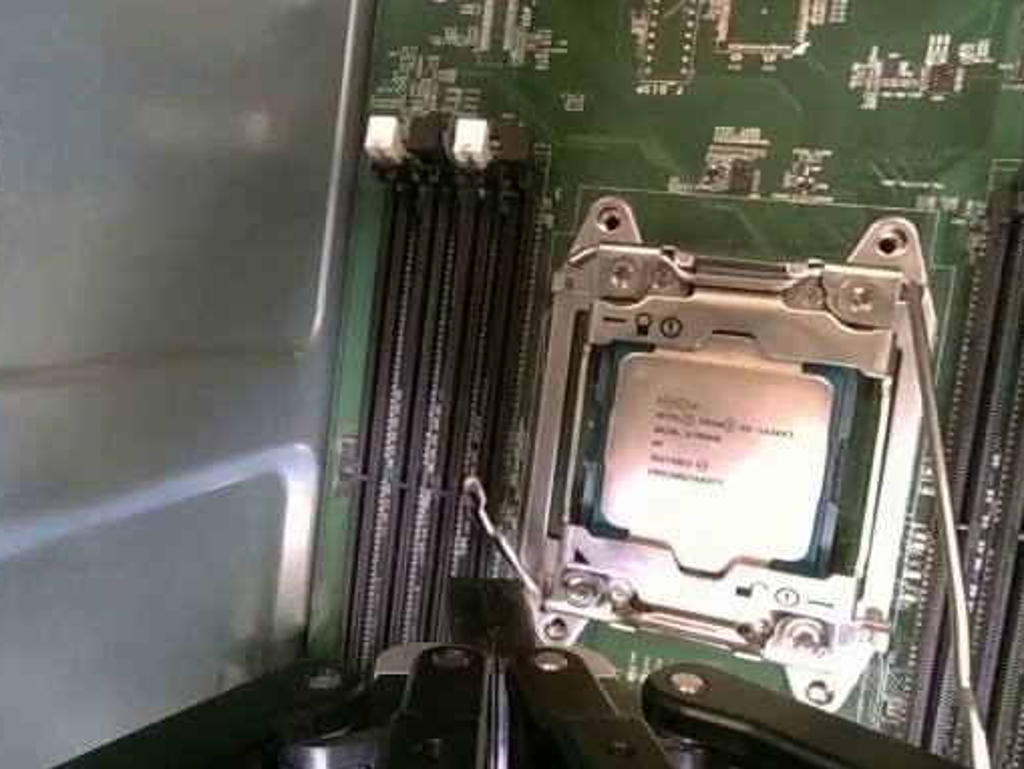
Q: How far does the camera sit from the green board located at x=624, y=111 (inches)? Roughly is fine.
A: It's roughly 7 inches from the lens.
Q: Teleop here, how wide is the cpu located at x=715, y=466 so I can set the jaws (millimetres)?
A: About 43 millimetres across.
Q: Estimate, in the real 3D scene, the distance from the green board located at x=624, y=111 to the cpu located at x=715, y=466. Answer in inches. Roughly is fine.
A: About 3 inches.
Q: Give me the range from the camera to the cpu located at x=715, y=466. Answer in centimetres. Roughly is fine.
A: Around 16 centimetres.
